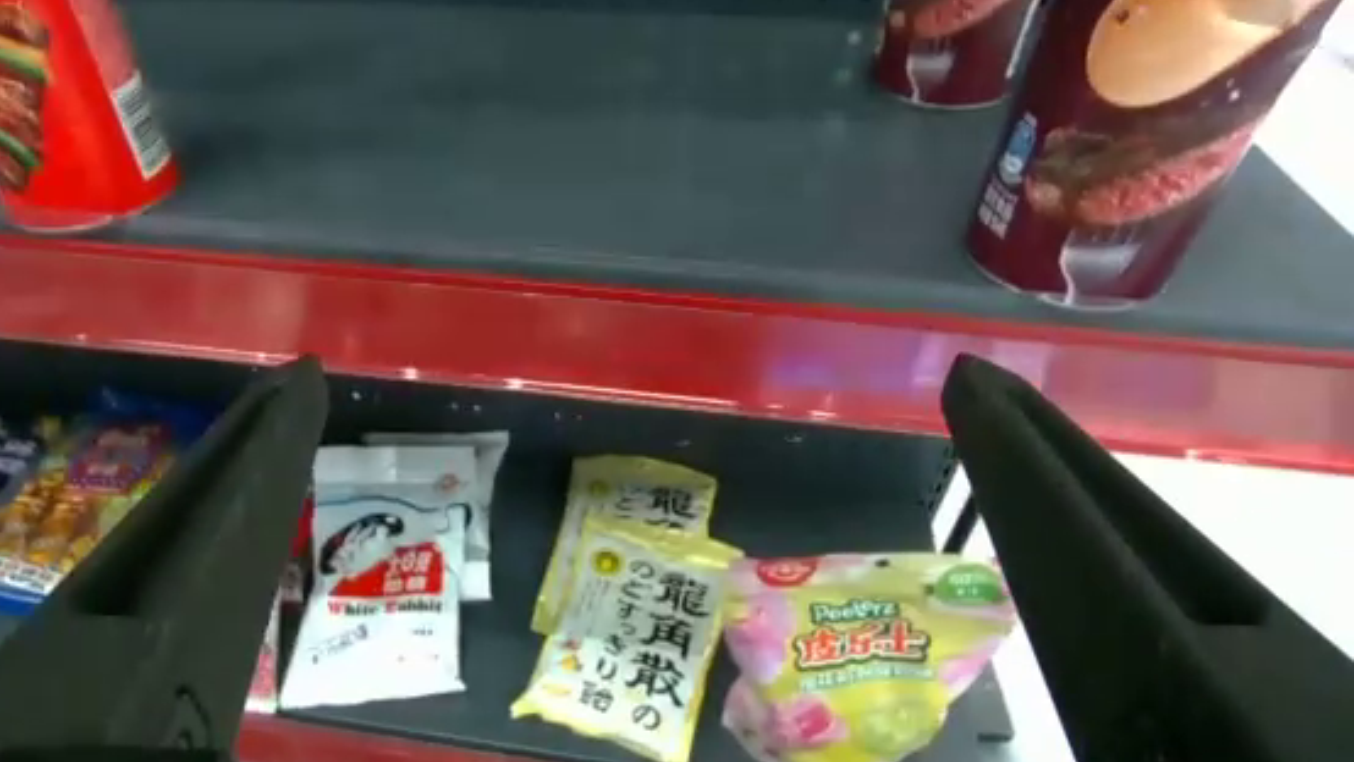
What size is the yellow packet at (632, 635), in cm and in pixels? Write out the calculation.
Physical size ≈ 17.8 cm
Edges: (599, 735), (668, 531)
Apparent size = √((668 − 599)² + (735 − 531)²) = 215 px
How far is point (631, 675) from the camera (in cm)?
60.2
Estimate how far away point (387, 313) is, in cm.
28.5
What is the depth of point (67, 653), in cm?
7.0
